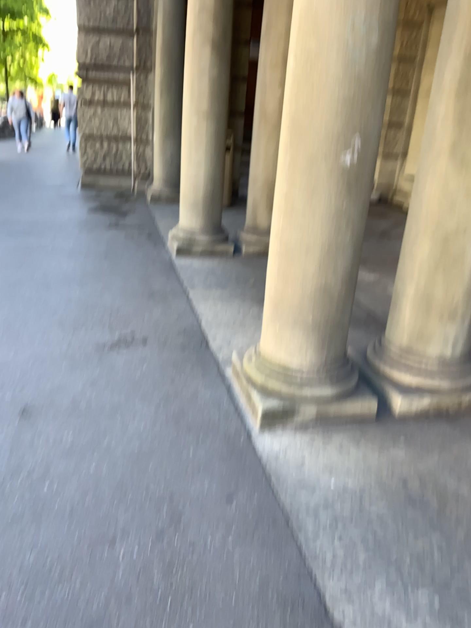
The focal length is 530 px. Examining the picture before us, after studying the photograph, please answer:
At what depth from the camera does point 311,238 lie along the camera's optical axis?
7.17ft

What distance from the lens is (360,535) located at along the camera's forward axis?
1.82 meters

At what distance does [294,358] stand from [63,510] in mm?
1143

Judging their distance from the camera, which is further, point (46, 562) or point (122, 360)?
point (122, 360)

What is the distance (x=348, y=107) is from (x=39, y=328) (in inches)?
91.9

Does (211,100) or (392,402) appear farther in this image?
(211,100)

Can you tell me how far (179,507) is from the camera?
6.24 feet

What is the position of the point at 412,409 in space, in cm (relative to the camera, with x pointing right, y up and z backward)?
(86, -47, -255)

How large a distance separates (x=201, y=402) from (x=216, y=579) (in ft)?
3.44

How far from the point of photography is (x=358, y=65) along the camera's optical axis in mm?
1958

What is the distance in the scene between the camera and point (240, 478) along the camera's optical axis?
206 centimetres

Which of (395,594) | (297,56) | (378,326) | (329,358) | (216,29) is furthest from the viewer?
(216,29)

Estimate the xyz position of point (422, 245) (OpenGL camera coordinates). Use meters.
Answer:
(0.86, 0.32, -2.42)

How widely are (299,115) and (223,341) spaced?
5.21 feet

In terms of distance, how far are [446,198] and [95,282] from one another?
9.21ft

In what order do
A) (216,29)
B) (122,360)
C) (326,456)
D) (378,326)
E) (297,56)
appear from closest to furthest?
(297,56), (326,456), (122,360), (378,326), (216,29)

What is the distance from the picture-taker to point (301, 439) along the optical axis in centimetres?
234

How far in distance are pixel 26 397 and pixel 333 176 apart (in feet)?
5.88

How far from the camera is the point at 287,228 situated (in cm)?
223

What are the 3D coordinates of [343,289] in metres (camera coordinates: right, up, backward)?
(0.48, 0.11, -2.32)

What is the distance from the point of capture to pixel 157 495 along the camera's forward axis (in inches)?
77.0

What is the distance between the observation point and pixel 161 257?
16.2 ft

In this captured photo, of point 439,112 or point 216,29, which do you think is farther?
point 216,29
